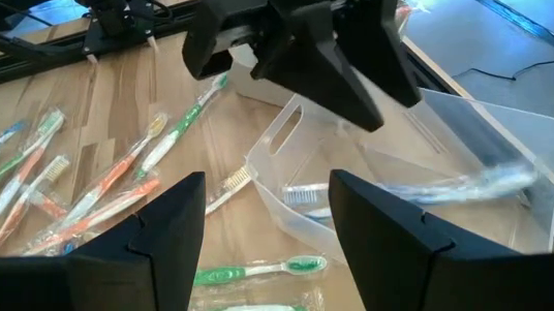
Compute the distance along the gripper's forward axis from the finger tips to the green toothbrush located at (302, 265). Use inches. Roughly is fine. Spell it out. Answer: four inches
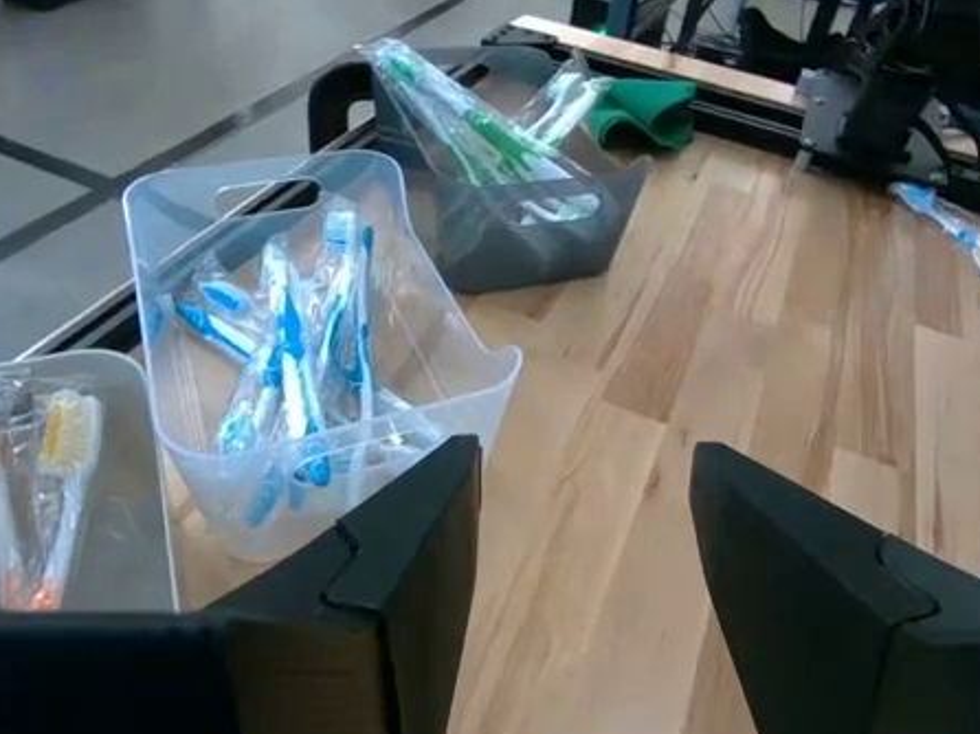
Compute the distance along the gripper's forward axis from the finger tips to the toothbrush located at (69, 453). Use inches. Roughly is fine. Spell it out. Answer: five inches
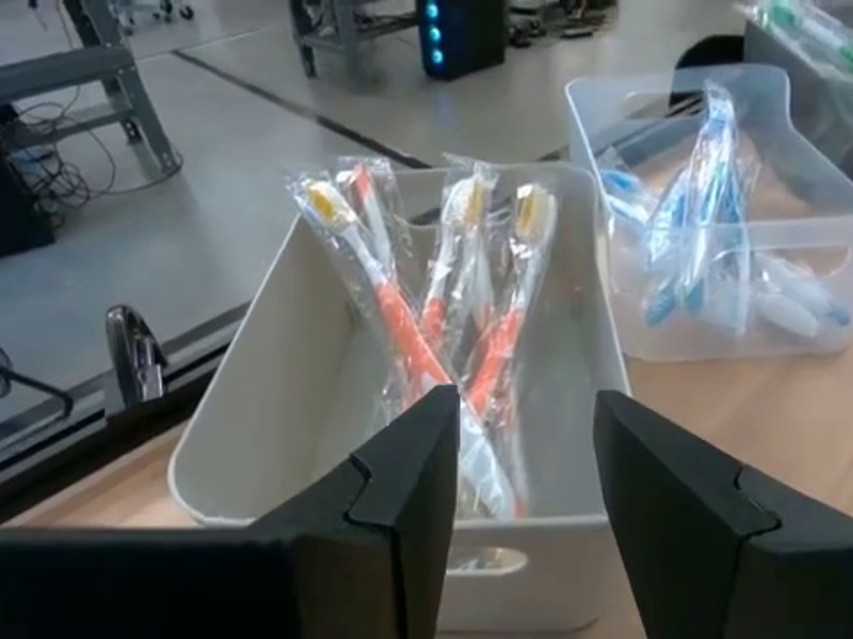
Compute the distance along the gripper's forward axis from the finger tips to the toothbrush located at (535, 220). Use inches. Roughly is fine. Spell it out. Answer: seven inches
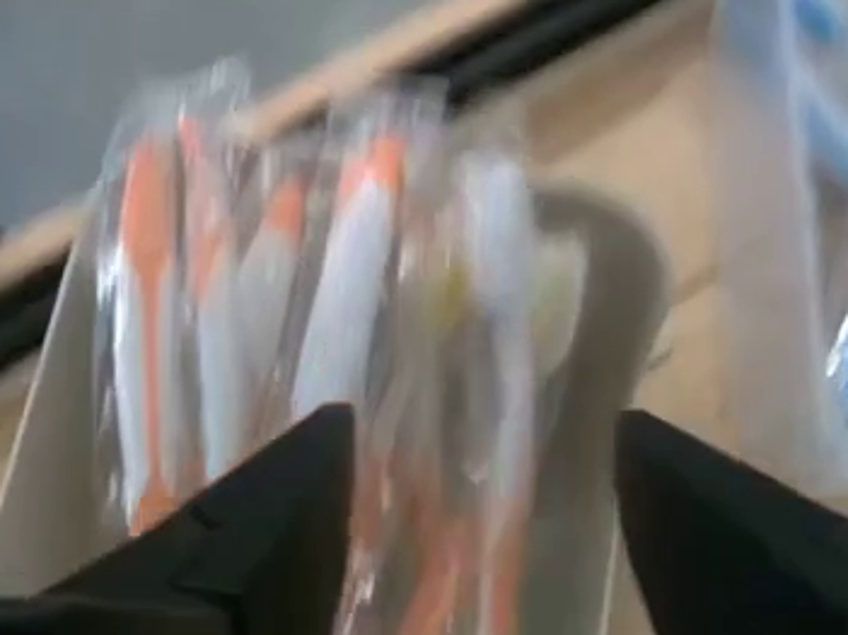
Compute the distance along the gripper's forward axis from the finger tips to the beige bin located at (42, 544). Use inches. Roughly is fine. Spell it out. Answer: two inches
